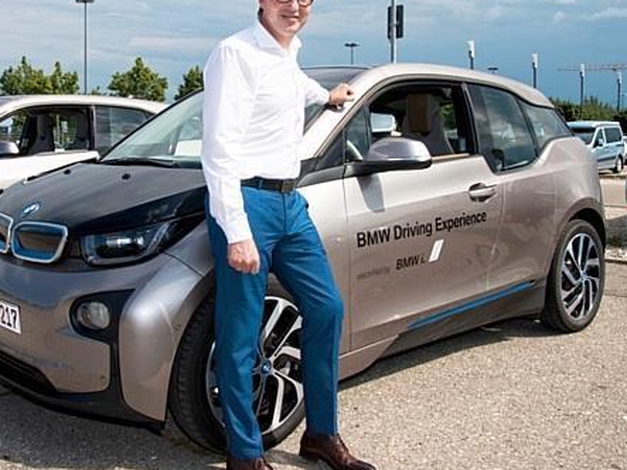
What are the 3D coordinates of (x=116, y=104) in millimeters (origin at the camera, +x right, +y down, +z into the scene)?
(-1763, -1174, 7415)

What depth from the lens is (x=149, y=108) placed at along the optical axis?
7663 millimetres

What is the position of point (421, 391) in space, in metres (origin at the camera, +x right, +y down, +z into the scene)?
(0.55, 0.80, 4.32)

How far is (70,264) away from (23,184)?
38.6 inches

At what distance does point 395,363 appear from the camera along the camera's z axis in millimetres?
4793

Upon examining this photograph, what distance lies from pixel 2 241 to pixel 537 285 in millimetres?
3025

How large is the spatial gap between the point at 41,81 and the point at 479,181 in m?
60.5

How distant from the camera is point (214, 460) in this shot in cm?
342

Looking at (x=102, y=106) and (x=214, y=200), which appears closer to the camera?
(x=214, y=200)

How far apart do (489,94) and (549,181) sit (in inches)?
25.5

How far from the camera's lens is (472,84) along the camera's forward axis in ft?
15.7

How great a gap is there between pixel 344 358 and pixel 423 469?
0.59m

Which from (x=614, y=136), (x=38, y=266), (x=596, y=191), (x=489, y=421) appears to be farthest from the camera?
(x=614, y=136)

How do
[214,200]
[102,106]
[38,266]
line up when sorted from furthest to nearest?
[102,106] → [38,266] → [214,200]

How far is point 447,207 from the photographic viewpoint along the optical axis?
4216 millimetres

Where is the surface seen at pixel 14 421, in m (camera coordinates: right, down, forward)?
(-1.37, 0.85, 3.79)

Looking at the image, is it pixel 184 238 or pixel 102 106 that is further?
pixel 102 106

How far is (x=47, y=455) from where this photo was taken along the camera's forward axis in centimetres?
343

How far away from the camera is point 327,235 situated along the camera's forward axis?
3571 mm

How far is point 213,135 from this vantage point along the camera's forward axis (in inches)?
111

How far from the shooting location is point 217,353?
305 cm

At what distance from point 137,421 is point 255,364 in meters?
0.52

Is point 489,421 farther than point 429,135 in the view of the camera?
No
